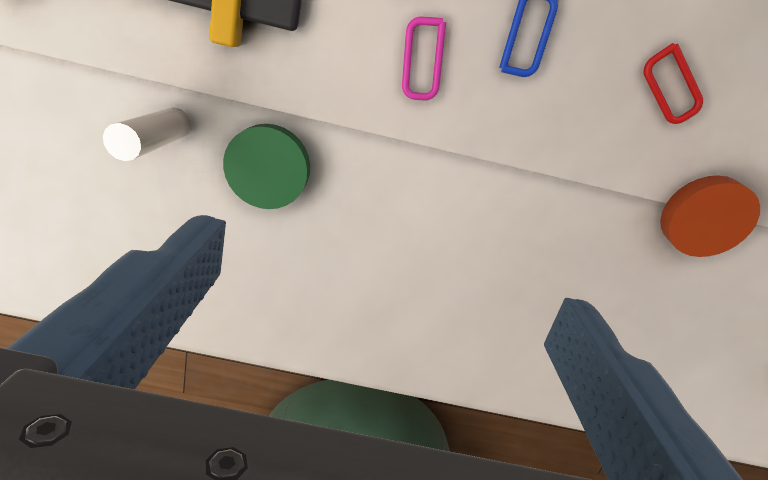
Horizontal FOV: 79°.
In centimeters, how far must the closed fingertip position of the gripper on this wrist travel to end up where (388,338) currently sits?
14.9

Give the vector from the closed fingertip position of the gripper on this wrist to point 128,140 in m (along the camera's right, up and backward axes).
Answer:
(-0.111, 0.057, -0.043)

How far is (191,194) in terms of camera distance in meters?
0.259

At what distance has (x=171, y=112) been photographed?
23.0 centimetres

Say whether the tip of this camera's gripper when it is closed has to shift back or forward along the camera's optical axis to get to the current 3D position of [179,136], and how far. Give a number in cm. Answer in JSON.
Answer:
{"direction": "forward", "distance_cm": 8.2}

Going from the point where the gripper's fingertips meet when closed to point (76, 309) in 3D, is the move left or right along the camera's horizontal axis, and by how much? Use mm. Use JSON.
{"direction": "left", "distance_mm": 63}

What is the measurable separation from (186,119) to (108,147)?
51mm

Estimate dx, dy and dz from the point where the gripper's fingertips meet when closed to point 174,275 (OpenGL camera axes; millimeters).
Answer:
(-53, 6, 42)

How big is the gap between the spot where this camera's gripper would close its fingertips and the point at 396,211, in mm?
112

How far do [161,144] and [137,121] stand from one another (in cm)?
1.7

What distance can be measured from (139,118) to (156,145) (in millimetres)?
13

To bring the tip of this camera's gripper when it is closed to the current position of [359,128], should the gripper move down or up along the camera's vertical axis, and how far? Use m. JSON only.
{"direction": "up", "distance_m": 0.073}

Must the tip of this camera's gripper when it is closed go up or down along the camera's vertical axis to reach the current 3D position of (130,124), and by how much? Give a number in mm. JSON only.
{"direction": "up", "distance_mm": 64}

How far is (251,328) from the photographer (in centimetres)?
29.3

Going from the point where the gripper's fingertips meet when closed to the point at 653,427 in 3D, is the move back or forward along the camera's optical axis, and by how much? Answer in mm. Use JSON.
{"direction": "back", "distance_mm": 51}

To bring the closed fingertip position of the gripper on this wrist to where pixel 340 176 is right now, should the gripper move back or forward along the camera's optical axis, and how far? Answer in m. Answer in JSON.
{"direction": "forward", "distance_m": 0.101}

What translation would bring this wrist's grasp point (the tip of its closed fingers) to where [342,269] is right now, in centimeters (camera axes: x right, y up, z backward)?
(-2.8, -0.3, -12.3)

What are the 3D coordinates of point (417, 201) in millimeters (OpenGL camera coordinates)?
(19, 21, -257)

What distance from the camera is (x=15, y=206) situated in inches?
10.41

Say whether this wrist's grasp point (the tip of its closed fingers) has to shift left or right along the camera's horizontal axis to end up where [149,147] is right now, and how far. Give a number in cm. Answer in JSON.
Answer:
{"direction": "left", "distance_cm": 10.7}
